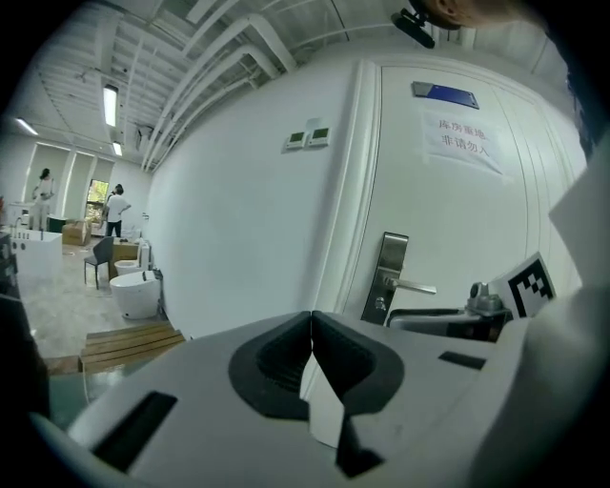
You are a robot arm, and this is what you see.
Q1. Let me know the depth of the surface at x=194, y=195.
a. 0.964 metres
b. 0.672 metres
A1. a

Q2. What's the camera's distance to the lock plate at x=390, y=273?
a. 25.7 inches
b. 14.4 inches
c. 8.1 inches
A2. b

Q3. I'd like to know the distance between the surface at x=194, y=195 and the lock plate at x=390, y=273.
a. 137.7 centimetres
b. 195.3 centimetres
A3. a

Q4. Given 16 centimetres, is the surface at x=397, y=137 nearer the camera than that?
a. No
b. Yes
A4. a

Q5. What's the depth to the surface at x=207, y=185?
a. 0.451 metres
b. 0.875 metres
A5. b

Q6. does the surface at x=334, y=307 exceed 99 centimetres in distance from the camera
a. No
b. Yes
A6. a

